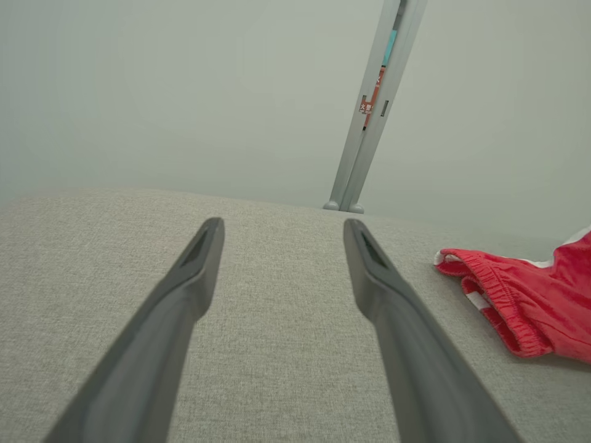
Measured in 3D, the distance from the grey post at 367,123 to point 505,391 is 56.8 cm.
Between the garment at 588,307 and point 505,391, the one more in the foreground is point 505,391.
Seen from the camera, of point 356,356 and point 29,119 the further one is point 29,119.
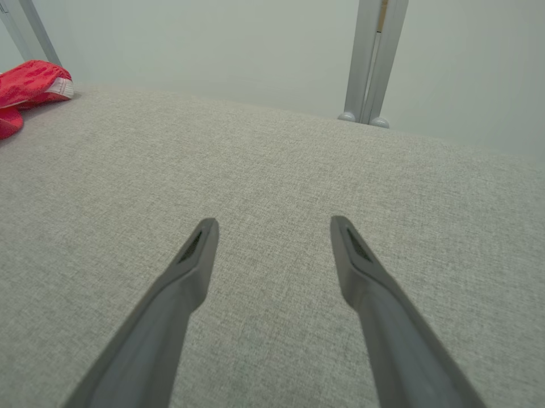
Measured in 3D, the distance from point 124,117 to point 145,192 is 15.9 cm.
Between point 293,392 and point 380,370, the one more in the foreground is point 380,370.
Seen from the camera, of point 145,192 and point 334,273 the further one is point 145,192.
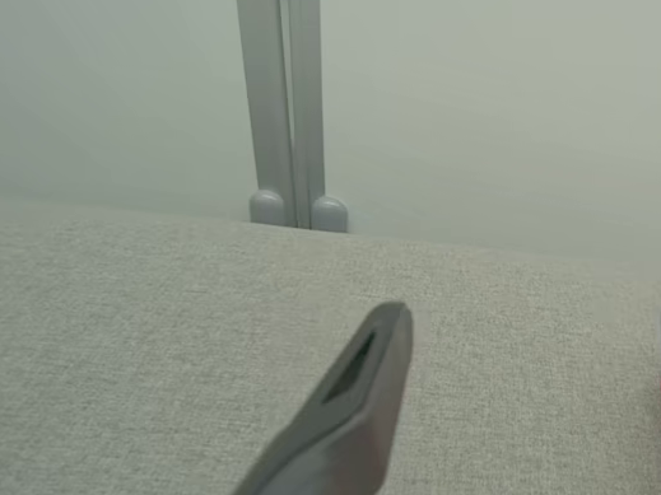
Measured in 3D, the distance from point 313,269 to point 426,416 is 13.7 cm.
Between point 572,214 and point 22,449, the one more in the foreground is point 22,449.
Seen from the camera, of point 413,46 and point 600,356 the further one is point 413,46.
